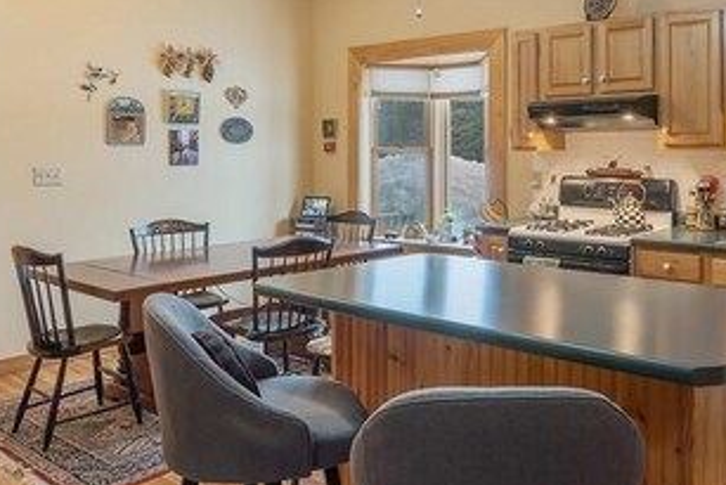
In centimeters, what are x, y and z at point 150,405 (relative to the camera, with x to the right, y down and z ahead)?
(-108, 84, 421)

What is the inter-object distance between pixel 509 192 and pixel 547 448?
148 inches

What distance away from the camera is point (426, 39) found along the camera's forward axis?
520cm

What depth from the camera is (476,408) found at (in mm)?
1181

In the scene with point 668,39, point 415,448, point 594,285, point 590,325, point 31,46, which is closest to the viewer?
point 415,448

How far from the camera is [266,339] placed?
12.3ft

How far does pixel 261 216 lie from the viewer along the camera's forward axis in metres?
6.10

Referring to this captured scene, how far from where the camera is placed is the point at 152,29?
5.25 meters

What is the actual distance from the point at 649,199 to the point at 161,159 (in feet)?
11.3

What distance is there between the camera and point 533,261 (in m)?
3.92

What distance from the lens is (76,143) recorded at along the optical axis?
16.5 feet

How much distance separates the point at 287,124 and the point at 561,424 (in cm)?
525

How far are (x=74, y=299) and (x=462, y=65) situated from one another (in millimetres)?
3117

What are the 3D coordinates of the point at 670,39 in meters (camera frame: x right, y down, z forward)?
(1.67, -1.10, 3.55)

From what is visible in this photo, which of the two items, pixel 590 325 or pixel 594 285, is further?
pixel 594 285

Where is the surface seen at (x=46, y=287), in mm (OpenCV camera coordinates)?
(-1640, 208, 4275)

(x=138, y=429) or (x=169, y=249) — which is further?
(x=169, y=249)

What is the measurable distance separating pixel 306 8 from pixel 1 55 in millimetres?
2373

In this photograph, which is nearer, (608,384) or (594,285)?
(608,384)

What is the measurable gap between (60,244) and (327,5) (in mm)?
2733

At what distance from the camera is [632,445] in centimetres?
122

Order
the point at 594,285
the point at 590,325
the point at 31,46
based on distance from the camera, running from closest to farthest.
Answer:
the point at 590,325
the point at 594,285
the point at 31,46

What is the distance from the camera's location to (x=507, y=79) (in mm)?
4695
